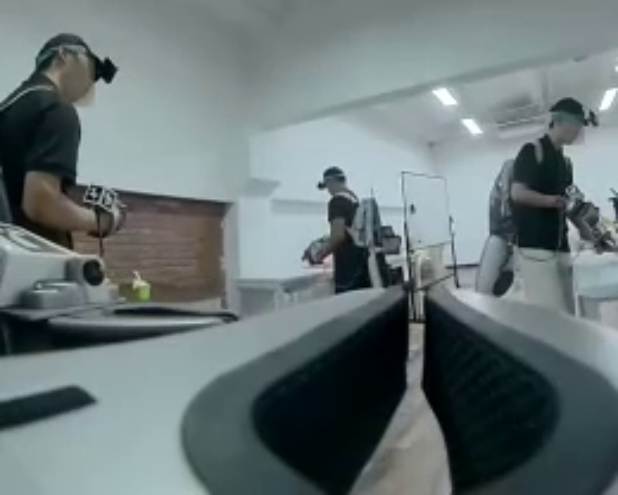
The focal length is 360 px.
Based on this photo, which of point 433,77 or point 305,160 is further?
point 305,160

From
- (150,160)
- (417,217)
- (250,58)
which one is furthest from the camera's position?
(417,217)

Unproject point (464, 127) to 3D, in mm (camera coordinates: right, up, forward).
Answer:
(2039, 1523, 4278)

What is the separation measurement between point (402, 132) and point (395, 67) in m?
2.340

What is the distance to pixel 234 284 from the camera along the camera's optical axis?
356.0 centimetres

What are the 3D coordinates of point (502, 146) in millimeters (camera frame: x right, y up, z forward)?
(2515, 1219, 4132)

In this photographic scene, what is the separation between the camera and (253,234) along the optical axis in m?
3.615

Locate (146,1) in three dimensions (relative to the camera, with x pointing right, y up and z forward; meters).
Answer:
(-1.511, 1.900, 2.576)

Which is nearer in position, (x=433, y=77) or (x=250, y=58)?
(x=433, y=77)

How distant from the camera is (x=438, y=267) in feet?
15.569

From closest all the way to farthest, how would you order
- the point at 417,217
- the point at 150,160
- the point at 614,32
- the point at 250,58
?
the point at 614,32 → the point at 150,160 → the point at 250,58 → the point at 417,217

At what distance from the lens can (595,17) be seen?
1.570 metres

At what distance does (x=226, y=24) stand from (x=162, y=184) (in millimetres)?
1676

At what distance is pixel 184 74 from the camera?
2.959 meters

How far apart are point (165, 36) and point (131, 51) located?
1.159ft

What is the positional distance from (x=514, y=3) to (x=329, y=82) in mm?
1690

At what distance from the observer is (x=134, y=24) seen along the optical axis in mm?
2555

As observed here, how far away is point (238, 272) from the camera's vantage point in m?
3.528

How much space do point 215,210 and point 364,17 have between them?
2225 millimetres

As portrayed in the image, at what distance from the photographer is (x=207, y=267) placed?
3.489 metres

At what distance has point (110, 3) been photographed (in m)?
2.361

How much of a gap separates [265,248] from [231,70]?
1.769 metres
